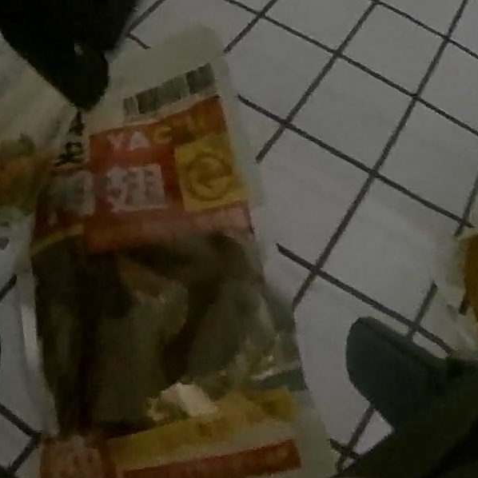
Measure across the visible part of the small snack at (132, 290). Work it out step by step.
Real span ≈ 7.5 cm
Endpoints: (24, 319), (262, 257)
Span in the image = √((262 − 24)² + (319 − 257)²) = 246 px
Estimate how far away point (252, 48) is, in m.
0.24
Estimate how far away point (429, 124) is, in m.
0.23
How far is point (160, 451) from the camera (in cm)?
14.5
